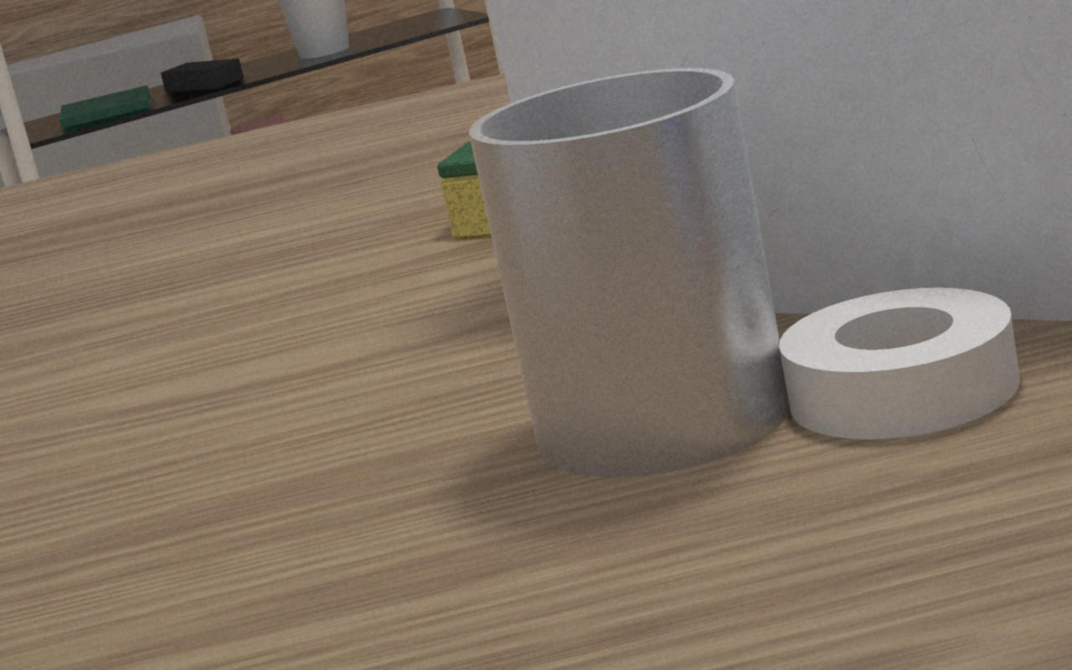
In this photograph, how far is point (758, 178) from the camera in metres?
0.61

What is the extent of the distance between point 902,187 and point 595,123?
0.310 ft

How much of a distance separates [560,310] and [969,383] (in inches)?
4.21

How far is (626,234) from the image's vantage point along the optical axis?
0.50 meters

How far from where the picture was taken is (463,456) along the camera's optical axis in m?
0.56

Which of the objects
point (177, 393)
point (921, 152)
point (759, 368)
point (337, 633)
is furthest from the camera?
point (177, 393)

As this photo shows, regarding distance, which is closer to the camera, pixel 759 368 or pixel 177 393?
pixel 759 368

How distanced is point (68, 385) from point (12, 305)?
5.56 inches

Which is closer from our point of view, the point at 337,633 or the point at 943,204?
the point at 337,633

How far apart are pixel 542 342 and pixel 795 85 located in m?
0.13

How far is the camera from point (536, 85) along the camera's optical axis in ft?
2.13

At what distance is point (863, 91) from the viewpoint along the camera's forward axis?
579 mm

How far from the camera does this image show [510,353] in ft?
2.11

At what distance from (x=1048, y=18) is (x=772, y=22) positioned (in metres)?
0.09

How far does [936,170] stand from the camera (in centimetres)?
57.5

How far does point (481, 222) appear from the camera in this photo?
2.559ft

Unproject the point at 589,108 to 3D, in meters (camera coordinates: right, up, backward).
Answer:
(0.015, 0.064, -0.562)

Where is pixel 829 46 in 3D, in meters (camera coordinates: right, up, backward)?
(0.086, 0.084, -0.580)

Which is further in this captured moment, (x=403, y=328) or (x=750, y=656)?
(x=403, y=328)

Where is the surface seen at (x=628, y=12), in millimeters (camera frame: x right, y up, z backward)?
(29, 100, -617)

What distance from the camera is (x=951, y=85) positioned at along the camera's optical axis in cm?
56.2

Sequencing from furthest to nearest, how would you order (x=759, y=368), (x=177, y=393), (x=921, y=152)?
(x=177, y=393) → (x=921, y=152) → (x=759, y=368)
